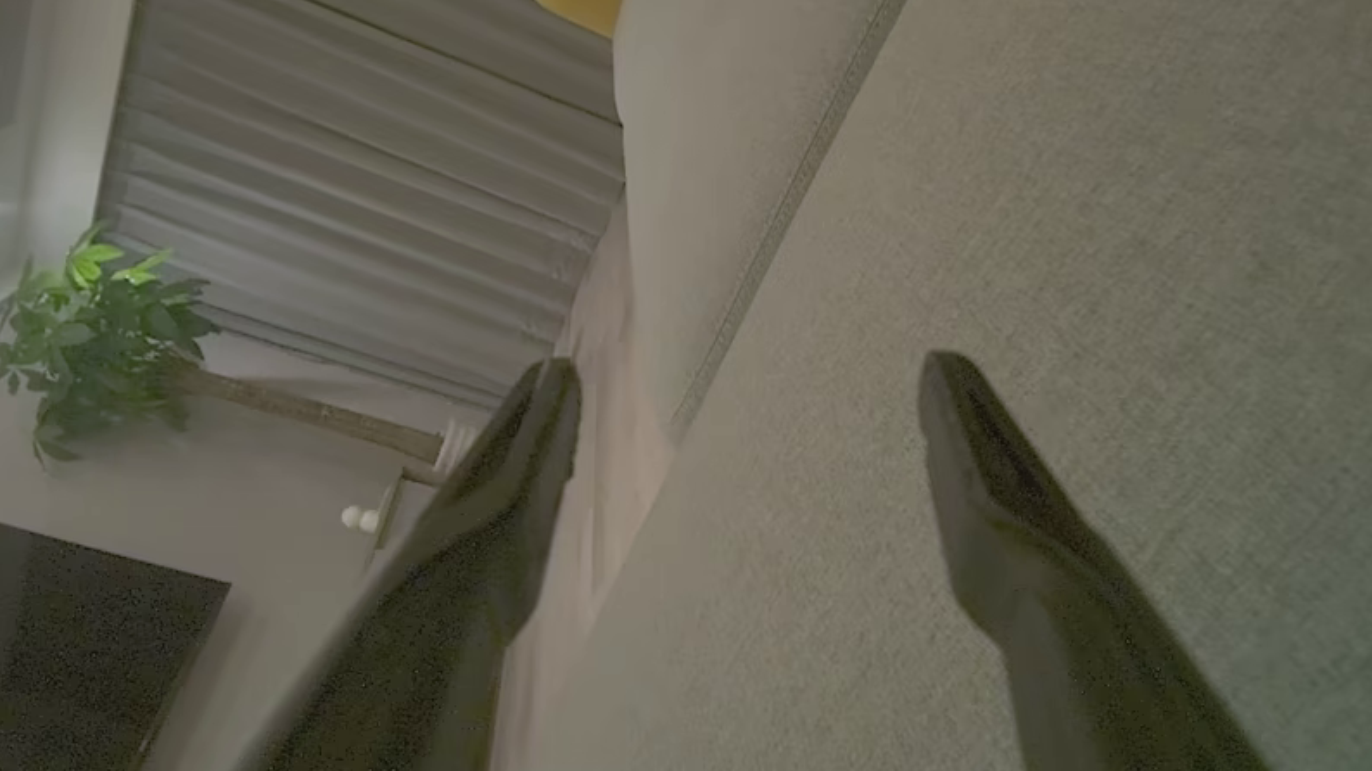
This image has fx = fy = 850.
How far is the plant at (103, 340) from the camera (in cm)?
325.3
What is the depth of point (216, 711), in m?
2.460
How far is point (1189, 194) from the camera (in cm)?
18.4
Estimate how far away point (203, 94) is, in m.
3.533
